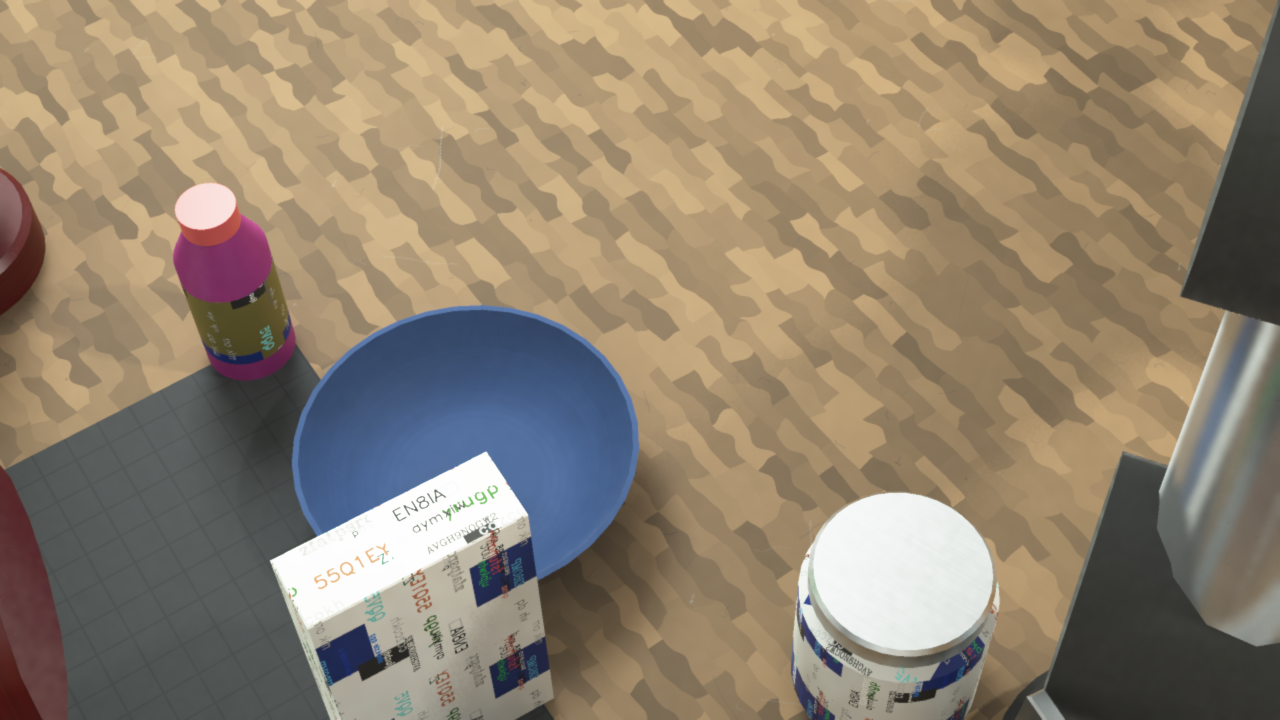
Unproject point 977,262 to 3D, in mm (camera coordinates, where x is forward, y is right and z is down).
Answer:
(1031, 189, -55)

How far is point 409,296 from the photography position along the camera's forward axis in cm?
102.6

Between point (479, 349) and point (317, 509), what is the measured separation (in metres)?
0.128

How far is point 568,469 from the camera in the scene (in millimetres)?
950

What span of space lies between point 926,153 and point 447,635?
0.457m

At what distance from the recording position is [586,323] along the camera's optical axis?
1012mm

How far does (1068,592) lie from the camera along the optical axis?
91.0cm

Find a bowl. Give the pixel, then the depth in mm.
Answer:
[465,410], 975 mm

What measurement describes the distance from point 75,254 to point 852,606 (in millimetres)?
515

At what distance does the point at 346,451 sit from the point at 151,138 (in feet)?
0.901

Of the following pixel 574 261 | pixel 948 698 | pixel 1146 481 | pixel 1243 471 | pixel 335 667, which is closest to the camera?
pixel 1243 471

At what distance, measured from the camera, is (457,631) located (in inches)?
30.74

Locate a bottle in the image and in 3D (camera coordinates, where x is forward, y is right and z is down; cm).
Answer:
(231,285), at (92.9, -20.7, -3.8)

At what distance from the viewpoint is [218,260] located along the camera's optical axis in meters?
0.921

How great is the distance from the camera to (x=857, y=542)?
81.0 centimetres

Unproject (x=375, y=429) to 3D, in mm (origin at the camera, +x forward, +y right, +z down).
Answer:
(961, -138, 36)

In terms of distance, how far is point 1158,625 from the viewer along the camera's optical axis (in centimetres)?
64.7

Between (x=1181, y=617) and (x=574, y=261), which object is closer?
(x=1181, y=617)

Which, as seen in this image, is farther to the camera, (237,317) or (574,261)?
(574,261)
